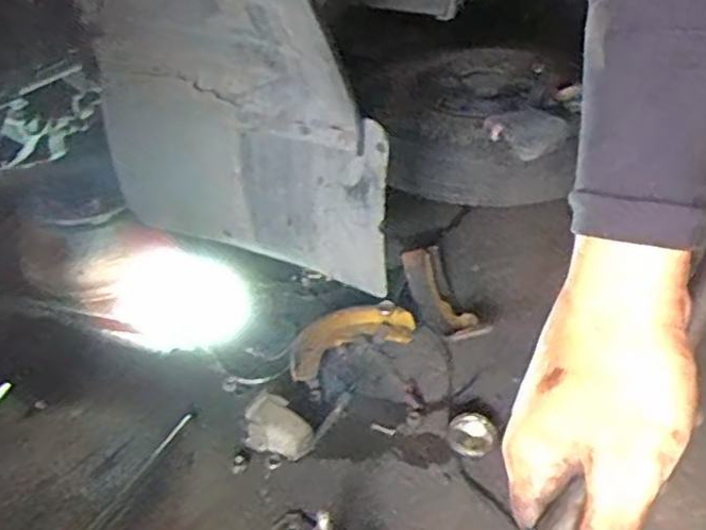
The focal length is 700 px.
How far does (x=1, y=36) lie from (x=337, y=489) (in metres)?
0.776

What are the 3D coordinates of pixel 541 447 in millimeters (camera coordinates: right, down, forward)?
(85, 83, 324)

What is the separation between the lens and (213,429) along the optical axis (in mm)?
1192

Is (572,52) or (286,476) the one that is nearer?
(286,476)

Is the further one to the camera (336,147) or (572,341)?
(336,147)

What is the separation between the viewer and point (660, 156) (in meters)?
0.302

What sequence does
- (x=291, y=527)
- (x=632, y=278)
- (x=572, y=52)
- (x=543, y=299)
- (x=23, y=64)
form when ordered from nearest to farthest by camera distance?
1. (x=632, y=278)
2. (x=23, y=64)
3. (x=291, y=527)
4. (x=543, y=299)
5. (x=572, y=52)

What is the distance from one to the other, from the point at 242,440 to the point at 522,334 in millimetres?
556

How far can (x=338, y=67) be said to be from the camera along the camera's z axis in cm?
75.6

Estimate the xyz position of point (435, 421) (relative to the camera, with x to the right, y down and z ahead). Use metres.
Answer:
(0.139, 0.266, 1.202)

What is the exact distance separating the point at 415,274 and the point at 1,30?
921mm

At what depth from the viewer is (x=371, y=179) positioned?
2.862 ft

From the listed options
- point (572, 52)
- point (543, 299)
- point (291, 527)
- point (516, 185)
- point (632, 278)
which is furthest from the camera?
point (572, 52)

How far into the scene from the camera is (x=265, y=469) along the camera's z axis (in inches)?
43.64

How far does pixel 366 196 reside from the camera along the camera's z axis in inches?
35.11

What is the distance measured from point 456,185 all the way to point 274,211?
797mm

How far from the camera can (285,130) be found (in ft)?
2.925

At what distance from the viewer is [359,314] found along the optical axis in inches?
53.28

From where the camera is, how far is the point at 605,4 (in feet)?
1.071

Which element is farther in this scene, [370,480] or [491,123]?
[491,123]

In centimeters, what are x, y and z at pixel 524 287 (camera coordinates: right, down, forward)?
(34.2, 4.6, 142.5)

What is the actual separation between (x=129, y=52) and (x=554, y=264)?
933mm

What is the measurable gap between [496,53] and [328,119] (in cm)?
111.9
